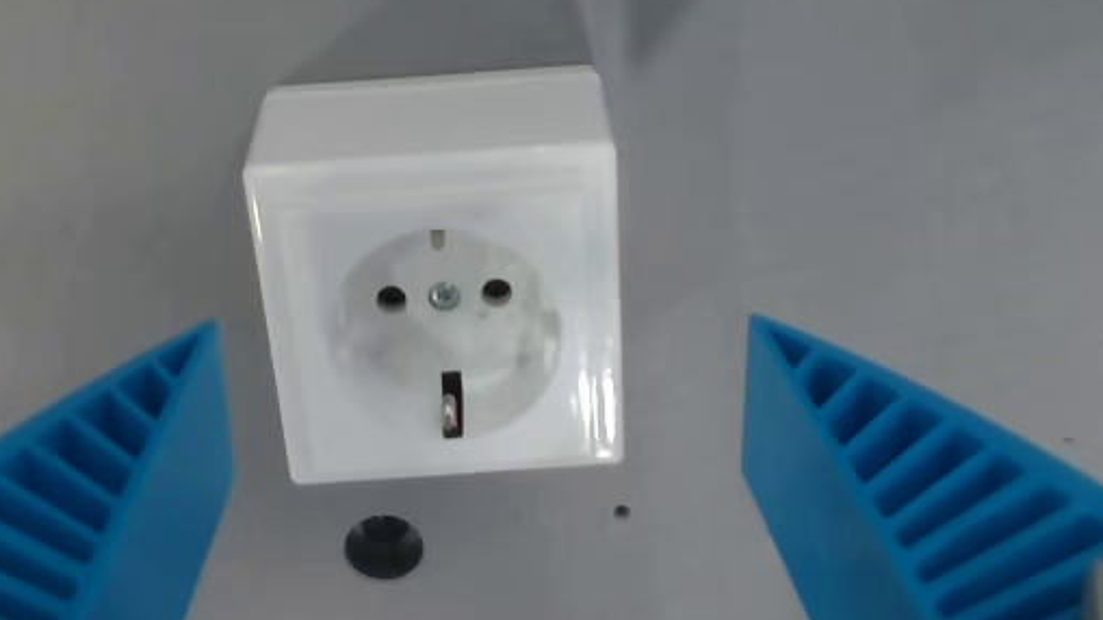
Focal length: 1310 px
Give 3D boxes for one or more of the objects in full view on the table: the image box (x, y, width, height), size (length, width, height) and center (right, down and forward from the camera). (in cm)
1. white power socket: [243, 67, 379, 416], [6.0, 6.0, 5.0], [-2.0, -0.9, 24.2] cm

